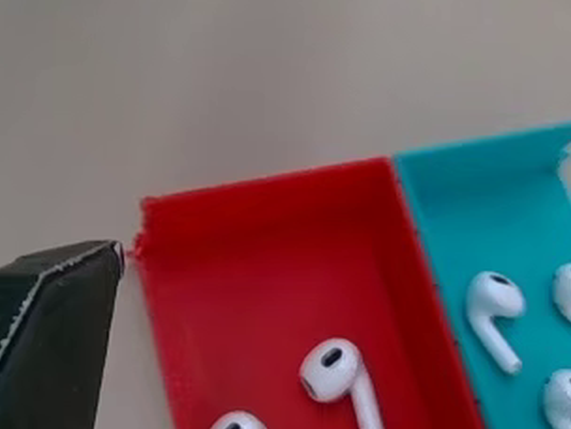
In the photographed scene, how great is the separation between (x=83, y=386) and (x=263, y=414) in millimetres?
123

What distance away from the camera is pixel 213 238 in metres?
0.217

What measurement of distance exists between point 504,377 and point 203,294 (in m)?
0.092

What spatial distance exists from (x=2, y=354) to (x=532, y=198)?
0.208 meters

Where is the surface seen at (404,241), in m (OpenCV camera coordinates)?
(0.034, 0.008, 0.209)

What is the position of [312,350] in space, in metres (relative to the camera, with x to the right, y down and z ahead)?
(0.008, 0.038, 0.207)

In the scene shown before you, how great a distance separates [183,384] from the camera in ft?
0.660

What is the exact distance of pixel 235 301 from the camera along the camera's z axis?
21.2cm

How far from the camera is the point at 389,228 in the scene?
0.216 m

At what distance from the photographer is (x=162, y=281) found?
211 mm

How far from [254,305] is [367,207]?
45 mm

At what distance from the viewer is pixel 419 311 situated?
20.7 cm

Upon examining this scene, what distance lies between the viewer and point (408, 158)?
8.48 inches

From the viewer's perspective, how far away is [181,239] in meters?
0.212

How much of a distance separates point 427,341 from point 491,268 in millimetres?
40

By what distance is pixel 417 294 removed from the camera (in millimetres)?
207

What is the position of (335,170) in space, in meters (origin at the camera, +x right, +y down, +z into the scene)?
(0.014, -0.012, 0.205)
